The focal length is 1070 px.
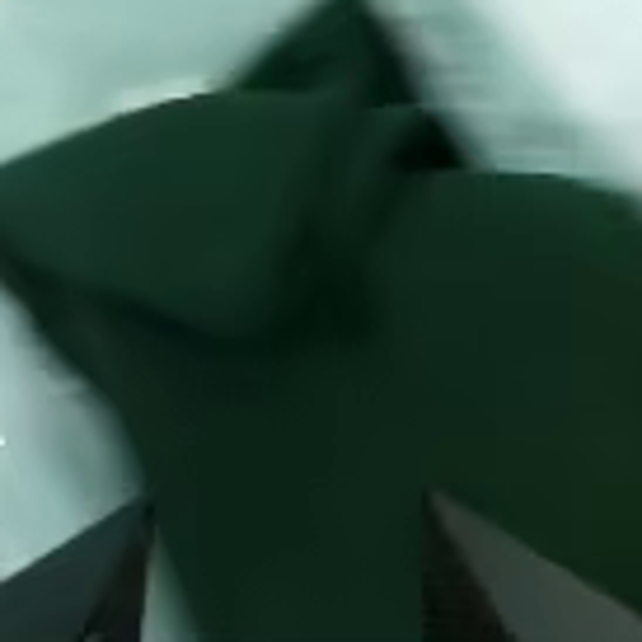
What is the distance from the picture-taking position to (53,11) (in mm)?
417

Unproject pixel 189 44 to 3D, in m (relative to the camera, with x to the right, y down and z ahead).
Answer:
(-0.048, -0.102, 0.393)

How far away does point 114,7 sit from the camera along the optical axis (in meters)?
0.407

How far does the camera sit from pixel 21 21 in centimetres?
42.1

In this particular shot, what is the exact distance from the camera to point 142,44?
0.401 metres

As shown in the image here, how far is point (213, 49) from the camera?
0.389 meters

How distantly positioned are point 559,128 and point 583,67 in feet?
0.065

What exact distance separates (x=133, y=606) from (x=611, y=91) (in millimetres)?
231

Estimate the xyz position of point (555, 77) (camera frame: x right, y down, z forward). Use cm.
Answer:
(7.4, -7.7, 34.2)

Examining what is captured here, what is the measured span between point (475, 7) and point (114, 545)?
0.811ft

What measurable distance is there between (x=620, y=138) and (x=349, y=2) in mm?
103

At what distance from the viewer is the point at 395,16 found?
0.364 m

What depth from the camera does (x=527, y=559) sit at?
162 millimetres

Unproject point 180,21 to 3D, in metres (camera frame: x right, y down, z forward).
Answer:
(-0.052, -0.111, 0.396)

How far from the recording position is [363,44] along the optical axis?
0.362 metres

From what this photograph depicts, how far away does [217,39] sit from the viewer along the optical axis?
38.9 centimetres
